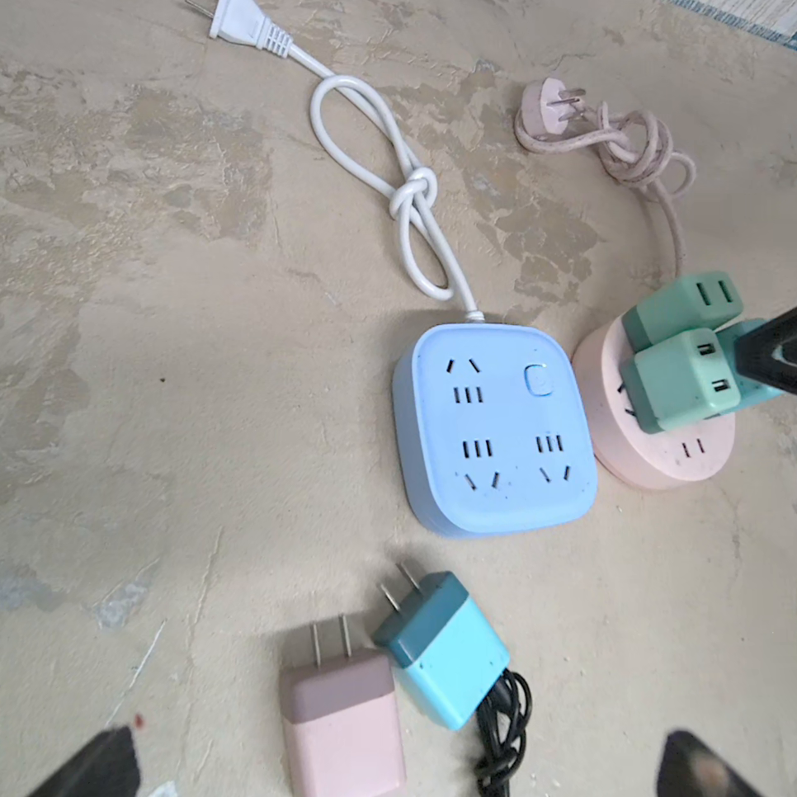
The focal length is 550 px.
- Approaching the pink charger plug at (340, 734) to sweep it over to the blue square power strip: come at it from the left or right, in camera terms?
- left
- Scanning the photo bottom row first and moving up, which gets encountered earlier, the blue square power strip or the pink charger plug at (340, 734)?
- the pink charger plug
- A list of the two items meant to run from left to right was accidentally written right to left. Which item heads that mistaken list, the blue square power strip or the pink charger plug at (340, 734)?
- the blue square power strip
